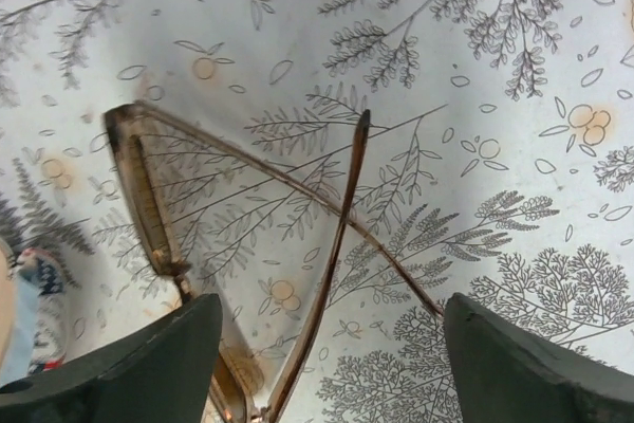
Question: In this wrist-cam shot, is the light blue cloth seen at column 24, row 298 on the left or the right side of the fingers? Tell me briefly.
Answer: Left, that's it.

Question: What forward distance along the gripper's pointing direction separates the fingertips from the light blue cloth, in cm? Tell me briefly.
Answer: 2.3 centimetres along the approach axis.

